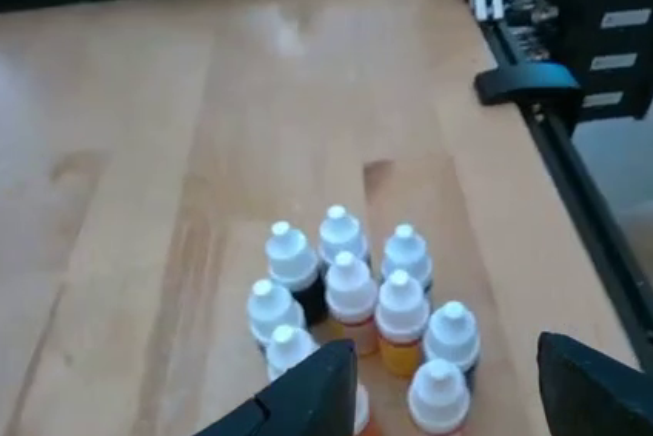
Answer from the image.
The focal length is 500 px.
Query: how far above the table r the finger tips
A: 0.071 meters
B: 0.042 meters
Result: A: 0.071 meters
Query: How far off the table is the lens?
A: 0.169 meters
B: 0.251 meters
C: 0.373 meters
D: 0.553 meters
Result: A: 0.169 meters
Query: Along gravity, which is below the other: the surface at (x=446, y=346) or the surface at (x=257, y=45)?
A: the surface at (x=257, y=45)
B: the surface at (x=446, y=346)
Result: A: the surface at (x=257, y=45)
